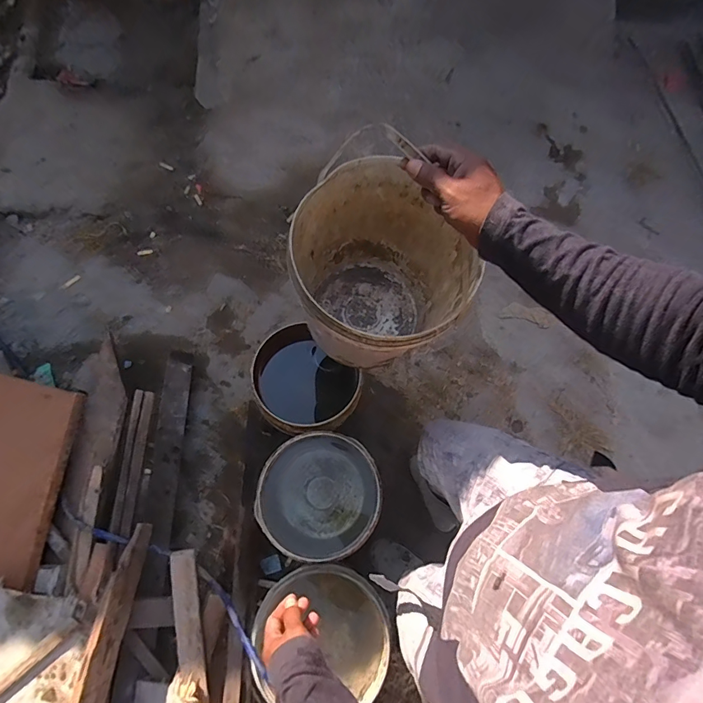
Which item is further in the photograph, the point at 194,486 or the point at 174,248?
the point at 174,248

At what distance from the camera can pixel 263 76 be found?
1.718 m

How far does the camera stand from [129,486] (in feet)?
3.443

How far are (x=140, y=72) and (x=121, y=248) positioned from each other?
81.2 cm

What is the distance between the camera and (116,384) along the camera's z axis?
129.6cm

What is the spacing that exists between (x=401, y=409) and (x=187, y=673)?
927mm

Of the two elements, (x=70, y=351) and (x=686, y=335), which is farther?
(x=70, y=351)

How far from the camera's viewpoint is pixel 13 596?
91.9 cm

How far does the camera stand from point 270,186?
5.372ft

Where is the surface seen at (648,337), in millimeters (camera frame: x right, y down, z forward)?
(282, -13, 391)

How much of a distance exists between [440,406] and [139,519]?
39.52 inches

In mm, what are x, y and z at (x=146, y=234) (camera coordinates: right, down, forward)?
(-811, -463, 1630)

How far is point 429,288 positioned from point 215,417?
34.56 inches

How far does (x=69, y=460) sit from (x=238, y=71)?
5.488 ft

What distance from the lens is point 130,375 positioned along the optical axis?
1435mm

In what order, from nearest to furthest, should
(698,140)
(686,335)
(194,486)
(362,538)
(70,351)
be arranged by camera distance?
(686,335)
(362,538)
(194,486)
(70,351)
(698,140)

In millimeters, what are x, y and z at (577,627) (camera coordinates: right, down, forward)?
(152, 185, 276)

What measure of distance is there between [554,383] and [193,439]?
4.218 ft

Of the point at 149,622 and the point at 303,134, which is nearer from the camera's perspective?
the point at 149,622

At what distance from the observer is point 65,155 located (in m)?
1.623

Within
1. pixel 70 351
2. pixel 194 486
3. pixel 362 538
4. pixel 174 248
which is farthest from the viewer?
pixel 174 248

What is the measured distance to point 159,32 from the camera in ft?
5.818

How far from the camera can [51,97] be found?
1636 mm
